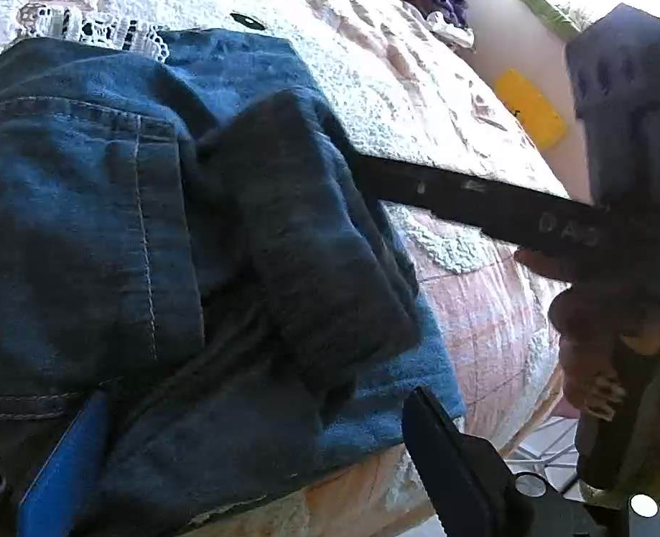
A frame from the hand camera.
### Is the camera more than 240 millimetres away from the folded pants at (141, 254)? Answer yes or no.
no

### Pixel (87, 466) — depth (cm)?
8.3 centimetres

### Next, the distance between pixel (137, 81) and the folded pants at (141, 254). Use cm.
7.1 centimetres

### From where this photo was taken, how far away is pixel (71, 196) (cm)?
11.1 centimetres

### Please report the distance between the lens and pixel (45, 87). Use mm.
116 millimetres

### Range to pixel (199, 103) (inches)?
6.1 inches

